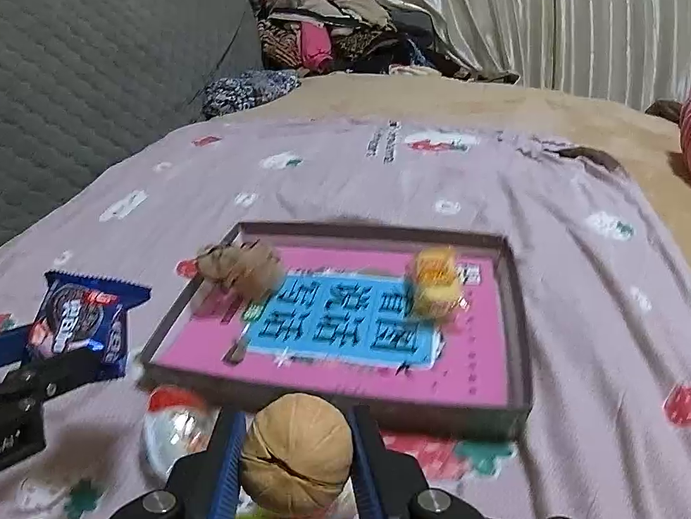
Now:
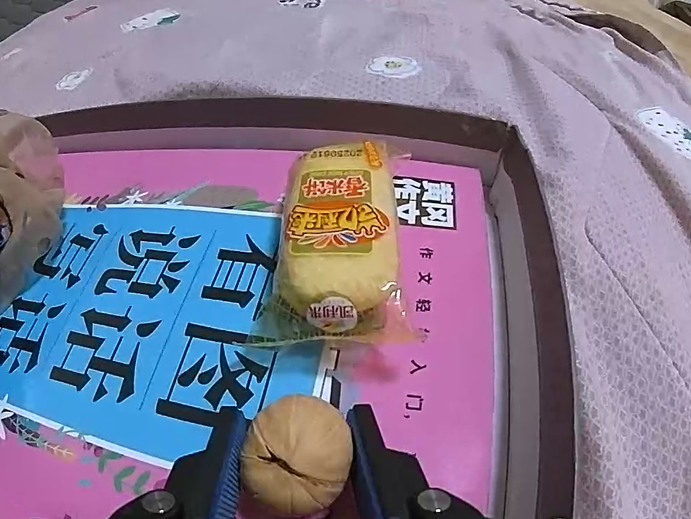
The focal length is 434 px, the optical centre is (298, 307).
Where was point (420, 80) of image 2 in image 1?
[460, 215]
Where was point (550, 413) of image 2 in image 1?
[521, 335]
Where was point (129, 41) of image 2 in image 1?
[272, 176]
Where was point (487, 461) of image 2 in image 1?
[501, 357]
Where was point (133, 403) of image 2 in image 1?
[358, 346]
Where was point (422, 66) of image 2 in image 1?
[461, 206]
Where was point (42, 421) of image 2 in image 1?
[312, 356]
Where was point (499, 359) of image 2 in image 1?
[501, 327]
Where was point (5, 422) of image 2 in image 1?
[287, 359]
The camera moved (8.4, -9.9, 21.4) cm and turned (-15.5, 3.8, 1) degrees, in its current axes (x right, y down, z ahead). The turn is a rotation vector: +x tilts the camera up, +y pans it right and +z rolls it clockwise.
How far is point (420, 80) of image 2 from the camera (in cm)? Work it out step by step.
In image 1: (460, 215)
Lens distortion: too large to triangulate
Depth by eye ≈ 24.3 cm
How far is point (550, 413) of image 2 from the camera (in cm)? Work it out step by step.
In image 1: (521, 335)
Lens distortion: too large to triangulate
Depth by eye ≈ 11.0 cm
